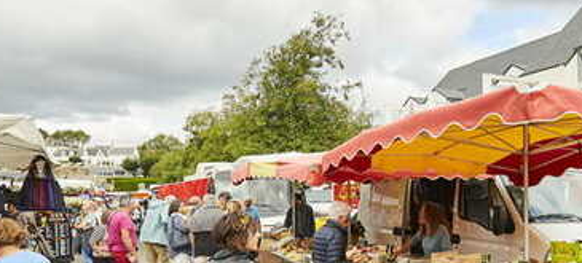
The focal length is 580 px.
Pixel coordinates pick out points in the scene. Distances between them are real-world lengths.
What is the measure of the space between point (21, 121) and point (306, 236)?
222 inches

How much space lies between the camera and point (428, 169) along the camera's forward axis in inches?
276

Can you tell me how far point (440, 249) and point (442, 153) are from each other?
164 centimetres

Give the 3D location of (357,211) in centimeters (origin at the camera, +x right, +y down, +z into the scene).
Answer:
(123, 145, 1034)

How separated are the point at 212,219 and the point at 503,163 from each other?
14.4 feet

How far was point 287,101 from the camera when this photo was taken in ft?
67.2

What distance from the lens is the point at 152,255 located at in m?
11.3

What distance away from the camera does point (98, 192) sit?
37401 millimetres

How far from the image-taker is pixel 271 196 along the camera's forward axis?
16.0m

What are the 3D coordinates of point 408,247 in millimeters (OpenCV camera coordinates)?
(1621, 1594, 7682)

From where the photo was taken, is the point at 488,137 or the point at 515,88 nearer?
the point at 515,88

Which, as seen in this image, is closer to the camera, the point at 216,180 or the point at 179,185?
the point at 216,180

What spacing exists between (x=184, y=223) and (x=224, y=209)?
71cm

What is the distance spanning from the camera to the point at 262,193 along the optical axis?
15965 millimetres

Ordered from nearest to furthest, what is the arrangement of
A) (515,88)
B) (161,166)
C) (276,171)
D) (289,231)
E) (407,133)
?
1. (515,88)
2. (407,133)
3. (276,171)
4. (289,231)
5. (161,166)

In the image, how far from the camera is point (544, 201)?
23.0 ft

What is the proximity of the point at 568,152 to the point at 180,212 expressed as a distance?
21.3 feet

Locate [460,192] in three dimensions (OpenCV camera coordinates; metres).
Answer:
(2.27, 0.81, 7.47)

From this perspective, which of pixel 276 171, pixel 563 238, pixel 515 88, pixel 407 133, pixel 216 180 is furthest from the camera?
pixel 216 180

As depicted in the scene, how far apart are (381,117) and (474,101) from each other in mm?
39246

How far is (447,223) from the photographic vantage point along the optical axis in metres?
7.57

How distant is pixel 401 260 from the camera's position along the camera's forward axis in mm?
6817

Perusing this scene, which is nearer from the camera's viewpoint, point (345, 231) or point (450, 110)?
point (450, 110)
